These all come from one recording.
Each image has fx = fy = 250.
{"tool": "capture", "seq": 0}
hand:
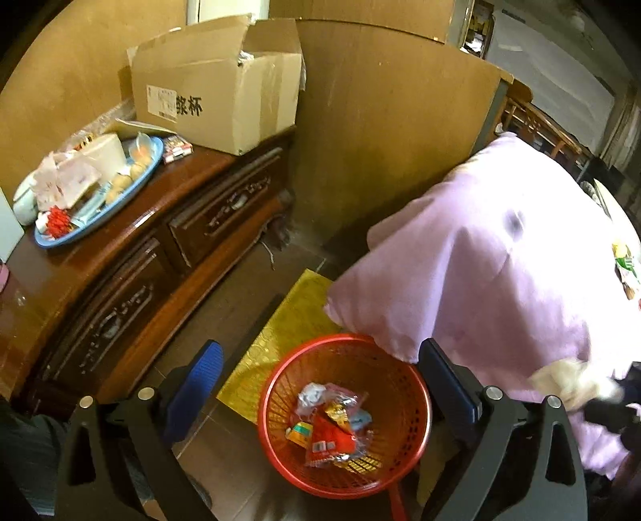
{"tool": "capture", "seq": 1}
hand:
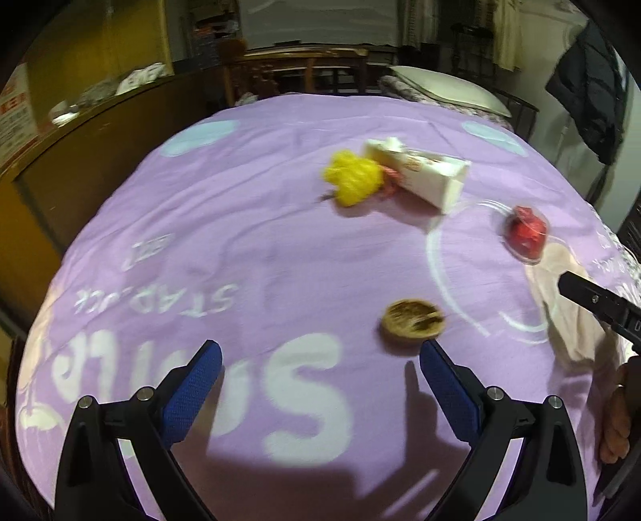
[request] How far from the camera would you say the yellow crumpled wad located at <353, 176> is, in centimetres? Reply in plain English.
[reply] The depth is 17.7 centimeters.
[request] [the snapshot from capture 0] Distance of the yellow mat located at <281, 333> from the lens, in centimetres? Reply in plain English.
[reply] Depth: 48.8 centimeters.
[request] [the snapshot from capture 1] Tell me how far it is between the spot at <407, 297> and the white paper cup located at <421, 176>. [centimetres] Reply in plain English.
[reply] Estimated: 8.8 centimeters.
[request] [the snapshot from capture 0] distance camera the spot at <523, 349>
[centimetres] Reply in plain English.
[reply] Roughly 18.1 centimeters from the viewpoint.
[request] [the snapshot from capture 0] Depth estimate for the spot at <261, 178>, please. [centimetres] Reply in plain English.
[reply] Roughly 51.3 centimeters.
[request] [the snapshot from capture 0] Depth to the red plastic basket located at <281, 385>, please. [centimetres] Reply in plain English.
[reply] Its depth is about 28.9 centimeters.
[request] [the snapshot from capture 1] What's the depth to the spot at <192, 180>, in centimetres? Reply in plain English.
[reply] It's about 25.2 centimeters away.
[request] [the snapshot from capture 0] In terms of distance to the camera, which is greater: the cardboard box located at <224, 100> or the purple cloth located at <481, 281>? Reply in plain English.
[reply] Farther: the cardboard box
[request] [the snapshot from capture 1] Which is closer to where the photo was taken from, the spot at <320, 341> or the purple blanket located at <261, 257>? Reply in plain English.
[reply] That would be the spot at <320, 341>.
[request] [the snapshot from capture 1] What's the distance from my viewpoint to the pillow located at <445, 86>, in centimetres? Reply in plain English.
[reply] Approximately 86.0 centimeters.
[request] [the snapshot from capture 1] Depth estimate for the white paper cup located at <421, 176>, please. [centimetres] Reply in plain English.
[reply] About 15.9 centimeters.
